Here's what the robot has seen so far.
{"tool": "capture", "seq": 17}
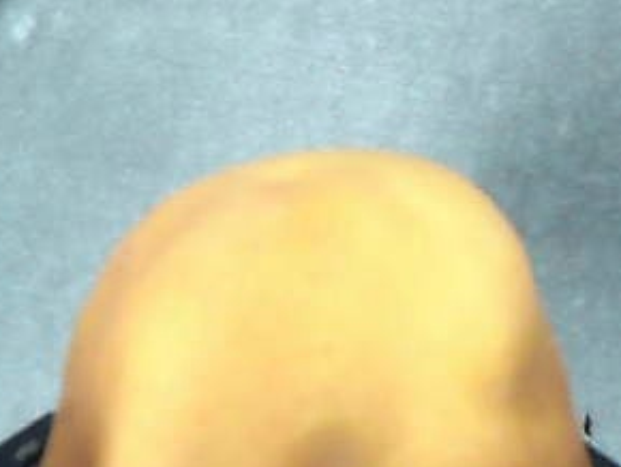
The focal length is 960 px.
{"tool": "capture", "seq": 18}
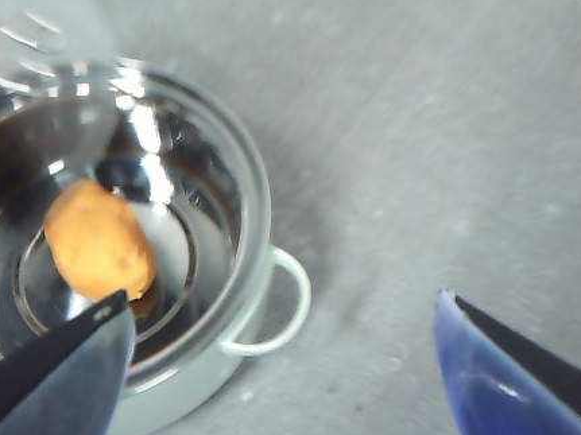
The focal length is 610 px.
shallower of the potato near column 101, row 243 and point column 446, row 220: The potato near column 101, row 243
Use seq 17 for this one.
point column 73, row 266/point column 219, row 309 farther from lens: Point column 73, row 266
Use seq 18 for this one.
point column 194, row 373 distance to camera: 37.1 cm
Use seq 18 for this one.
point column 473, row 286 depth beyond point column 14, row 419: 43.8 cm
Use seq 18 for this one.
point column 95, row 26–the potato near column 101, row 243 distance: 30.7 cm
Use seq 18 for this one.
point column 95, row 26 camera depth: 60.9 cm
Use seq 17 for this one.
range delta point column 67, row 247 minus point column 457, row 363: 20.3 cm
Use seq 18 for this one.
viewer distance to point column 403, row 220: 54.0 cm
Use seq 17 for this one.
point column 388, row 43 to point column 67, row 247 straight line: 11.3 cm
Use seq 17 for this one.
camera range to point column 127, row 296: 9.1 cm
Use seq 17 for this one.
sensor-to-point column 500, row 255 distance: 9.4 cm
